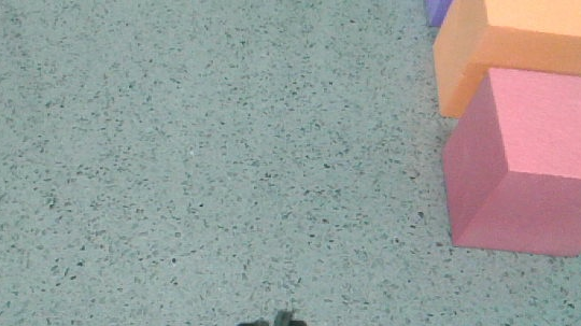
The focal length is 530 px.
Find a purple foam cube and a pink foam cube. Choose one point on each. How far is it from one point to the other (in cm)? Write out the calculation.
Purple foam cube: at (435, 16), depth: about 33.4 cm
Pink foam cube: at (528, 153), depth: about 21.1 cm
Gap in the image plane: about 10.4 cm
Depth gap = 33.4 - 21.1 = 12.3 cm
Straight-line distance = sqrt(gap in the image plane^2 + depth gap^2) = sqrt(10.4^2 + 12.3^2) = 16.1 cm
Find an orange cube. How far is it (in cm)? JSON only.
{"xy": [560, 37], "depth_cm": 24.7}
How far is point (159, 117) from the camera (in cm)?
28.2
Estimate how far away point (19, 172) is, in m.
0.258
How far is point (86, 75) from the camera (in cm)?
29.4
